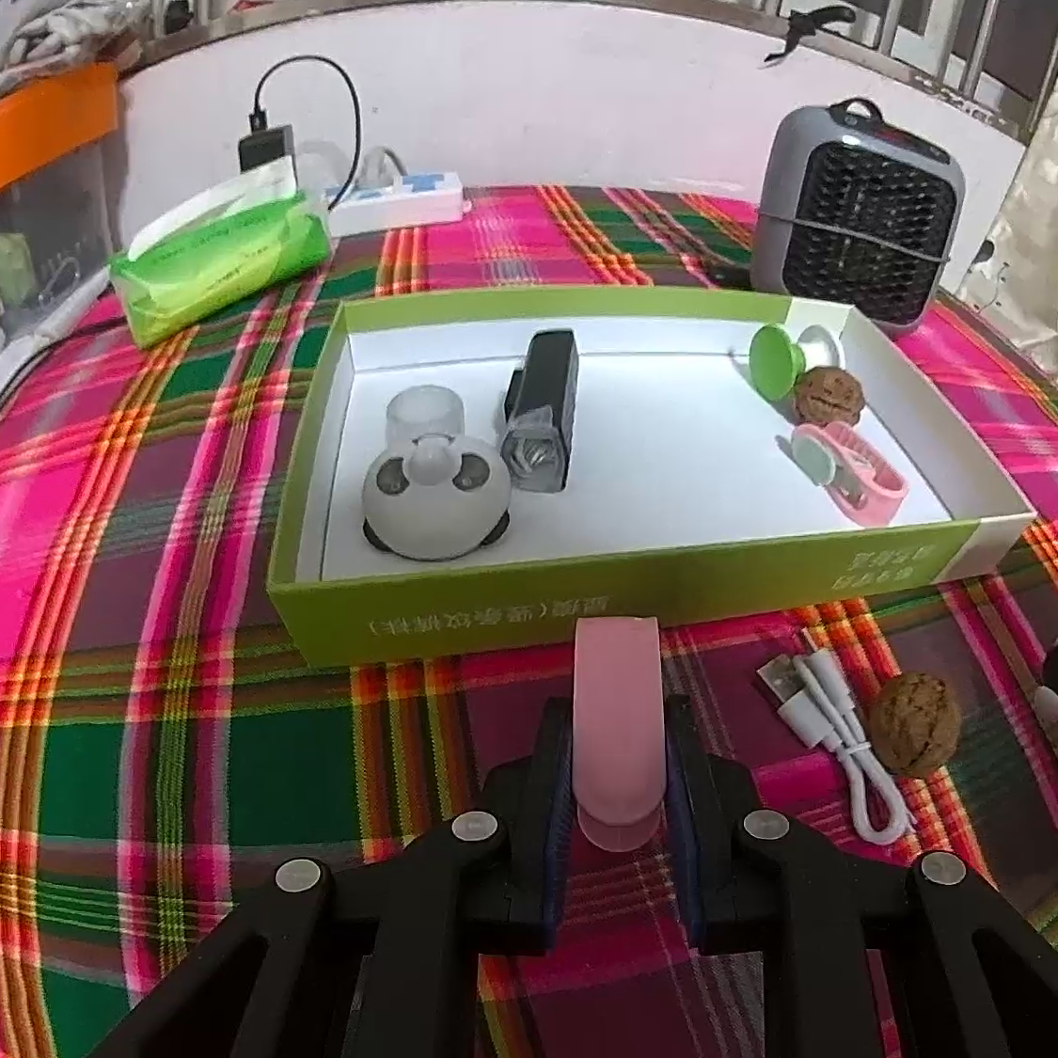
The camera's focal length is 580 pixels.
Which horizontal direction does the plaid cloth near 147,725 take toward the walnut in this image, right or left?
Right.
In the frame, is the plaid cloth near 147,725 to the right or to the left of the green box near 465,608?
Left.
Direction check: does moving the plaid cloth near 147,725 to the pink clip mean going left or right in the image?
Right.
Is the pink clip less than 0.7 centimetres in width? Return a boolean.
False
